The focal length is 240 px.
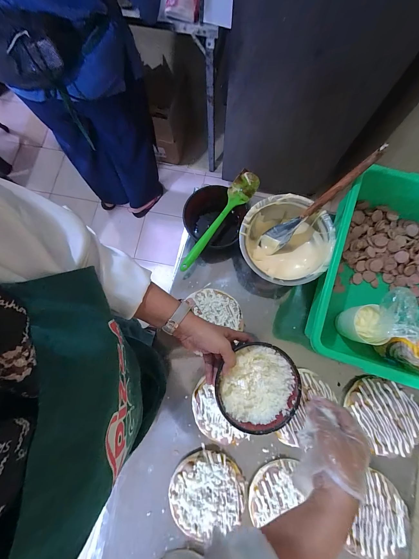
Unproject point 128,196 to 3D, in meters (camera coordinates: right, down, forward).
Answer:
(-0.487, -0.495, 1.446)

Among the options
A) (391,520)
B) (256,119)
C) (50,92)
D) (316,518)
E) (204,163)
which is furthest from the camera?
(204,163)

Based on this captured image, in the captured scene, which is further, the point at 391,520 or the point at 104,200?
the point at 104,200

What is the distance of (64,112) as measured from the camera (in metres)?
0.722

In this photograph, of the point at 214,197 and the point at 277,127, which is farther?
the point at 277,127

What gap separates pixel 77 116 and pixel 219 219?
62.1 cm

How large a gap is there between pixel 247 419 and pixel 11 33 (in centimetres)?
93.1

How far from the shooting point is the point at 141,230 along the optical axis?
1.558 metres

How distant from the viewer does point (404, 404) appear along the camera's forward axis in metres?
0.517

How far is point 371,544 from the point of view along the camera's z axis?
467mm

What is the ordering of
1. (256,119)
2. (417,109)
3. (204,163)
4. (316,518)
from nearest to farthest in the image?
(316,518), (417,109), (256,119), (204,163)

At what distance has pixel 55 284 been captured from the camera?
224 millimetres

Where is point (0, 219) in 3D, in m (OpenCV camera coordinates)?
(-0.164, -0.047, 0.189)

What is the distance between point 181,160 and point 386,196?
1.327 metres

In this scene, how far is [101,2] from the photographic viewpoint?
547 millimetres

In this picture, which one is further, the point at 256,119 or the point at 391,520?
the point at 256,119

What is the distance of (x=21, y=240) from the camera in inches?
8.05

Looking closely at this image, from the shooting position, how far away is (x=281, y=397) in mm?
428

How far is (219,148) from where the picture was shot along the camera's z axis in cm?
161.6

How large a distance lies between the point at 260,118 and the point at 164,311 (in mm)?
1441

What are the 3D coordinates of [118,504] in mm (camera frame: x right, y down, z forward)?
(-186, 457, 492)

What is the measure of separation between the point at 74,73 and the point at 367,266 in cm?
88.7

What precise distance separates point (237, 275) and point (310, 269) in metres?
0.165
